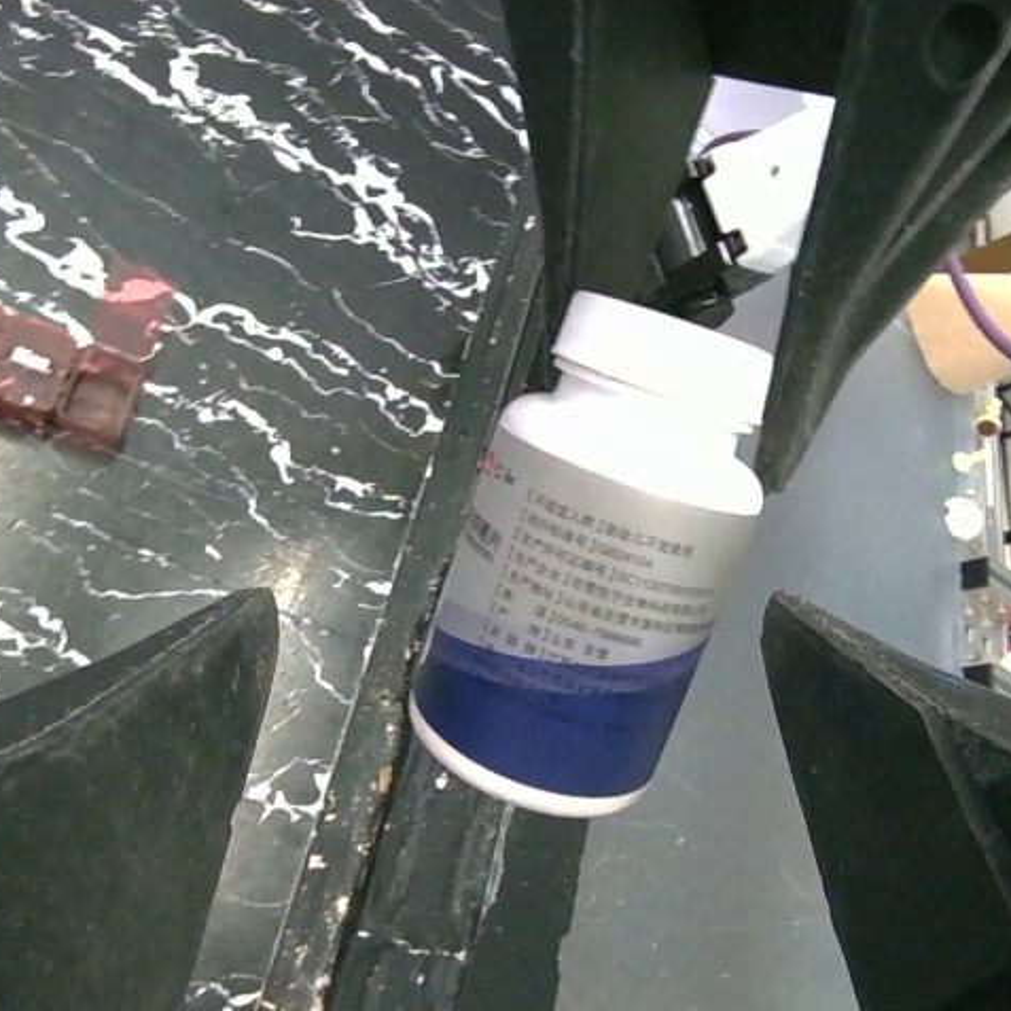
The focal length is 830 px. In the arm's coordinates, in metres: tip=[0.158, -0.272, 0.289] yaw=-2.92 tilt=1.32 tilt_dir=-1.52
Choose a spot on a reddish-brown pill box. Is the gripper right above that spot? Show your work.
Reddish-brown pill box: at (28, 374)
Going straight down, the gripper lands at: (518, 610)
Error right in the picture ≈ -0.086 m
Error up in the picture ≈ 0.145 m
Picture right, in the arm's axes = (cos(yaw), sin(yaw)) = (cos(-2.92), sin(-2.92)) = (-0.976, -0.220)
Picture up, in the arm's axes = (-sin(yaw), cos(yaw)) = (0.220, -0.976)
Move = error right × picture right + error up × picture up = -0.086 × (-0.976, -0.220) + 0.145 × (0.220, -0.976) = (0.116, -0.123) m
Target = tip + move = (0.158, -0.272) + (0.116, -0.123) = (0.274, -0.395) m
Distance to move = √(0.116² + (-0.123)²) = 0.169 m
Lined up (within 0.02 m)? 0.169 ≥ 0.02, so no
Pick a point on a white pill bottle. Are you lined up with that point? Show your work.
White pill bottle: at (617, 503)
Going straight down, the gripper lands at: (518, 610)
Error right in the picture ≈ -0.001 m
Error up in the picture ≈ 0.010 m
Picture right, in the arm's axes = (cos(yaw), sin(yaw)) = (cos(-2.92), sin(-2.92)) = (-0.976, -0.220)
Picture up, in the arm's axes = (-sin(yaw), cos(yaw)) = (0.220, -0.976)
Move = error right × picture right + error up × picture up = -0.001 × (-0.976, -0.220) + 0.010 × (0.220, -0.976) = (0.003, -0.010) m
Target = tip + move = (0.158, -0.272) + (0.003, -0.010) = (0.161, -0.282) m
Distance to move = √(0.003² + (-0.010)²) = 0.010 m
Lined up (within 0.02 m)? 0.010 < 0.02, so yes
